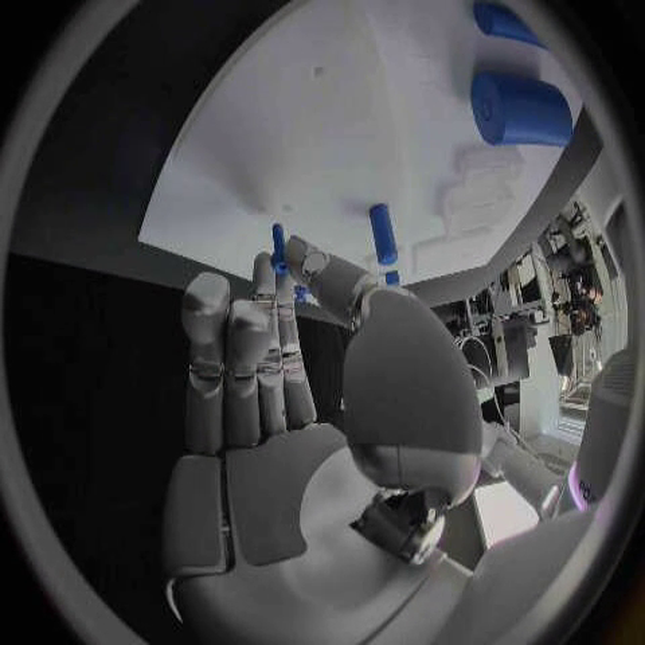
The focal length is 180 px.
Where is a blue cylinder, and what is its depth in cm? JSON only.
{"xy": [379, 215], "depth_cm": 13.0}
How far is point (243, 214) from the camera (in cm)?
12.9
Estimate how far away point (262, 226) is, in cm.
15.0
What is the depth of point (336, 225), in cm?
16.5
